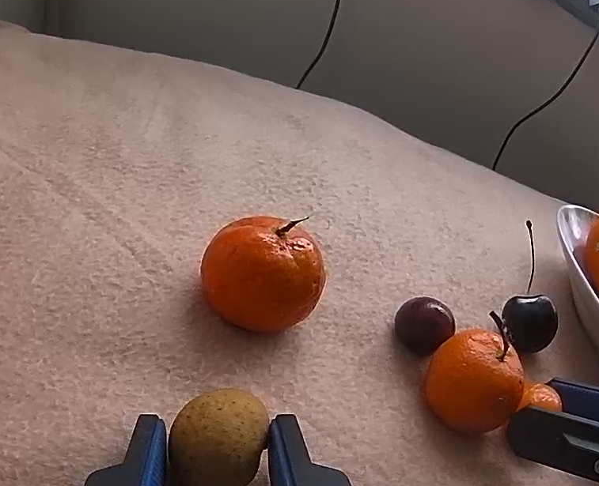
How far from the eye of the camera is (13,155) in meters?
0.185

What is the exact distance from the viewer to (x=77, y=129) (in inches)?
8.40

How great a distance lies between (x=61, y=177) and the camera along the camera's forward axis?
184 millimetres

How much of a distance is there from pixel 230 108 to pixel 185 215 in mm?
109

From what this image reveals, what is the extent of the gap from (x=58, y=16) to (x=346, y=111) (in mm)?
312

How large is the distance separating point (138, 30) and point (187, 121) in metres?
0.247

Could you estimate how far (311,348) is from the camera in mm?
166

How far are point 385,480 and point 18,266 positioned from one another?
0.137 metres

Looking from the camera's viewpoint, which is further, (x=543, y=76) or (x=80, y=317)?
(x=543, y=76)

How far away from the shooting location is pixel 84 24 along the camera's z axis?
1.377 feet

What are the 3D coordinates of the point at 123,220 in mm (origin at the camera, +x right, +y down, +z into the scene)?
(-67, -10, 177)

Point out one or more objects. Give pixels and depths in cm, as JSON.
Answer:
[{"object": "longan", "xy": [217, 442], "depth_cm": 10.4}]

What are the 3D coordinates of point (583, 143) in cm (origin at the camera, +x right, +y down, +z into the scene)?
(34.7, -12.9, 51.1)

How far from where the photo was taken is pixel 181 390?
0.434 feet

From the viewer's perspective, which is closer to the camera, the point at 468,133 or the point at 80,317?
the point at 80,317

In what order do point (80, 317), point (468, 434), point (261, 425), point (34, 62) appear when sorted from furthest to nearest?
point (34, 62) > point (468, 434) > point (80, 317) > point (261, 425)

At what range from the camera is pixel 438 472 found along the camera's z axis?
0.142 meters

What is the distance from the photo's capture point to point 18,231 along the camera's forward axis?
0.154m
